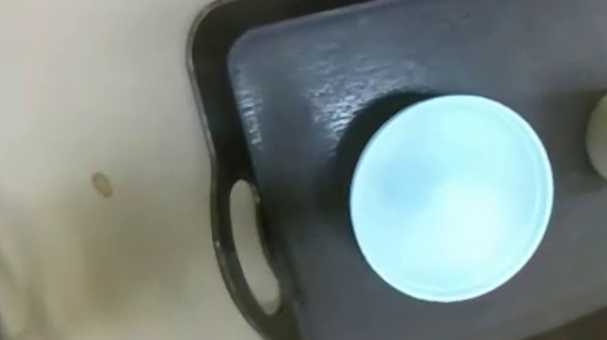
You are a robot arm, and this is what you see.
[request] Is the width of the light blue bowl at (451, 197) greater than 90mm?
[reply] yes
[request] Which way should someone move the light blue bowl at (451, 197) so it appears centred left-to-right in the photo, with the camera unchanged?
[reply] left
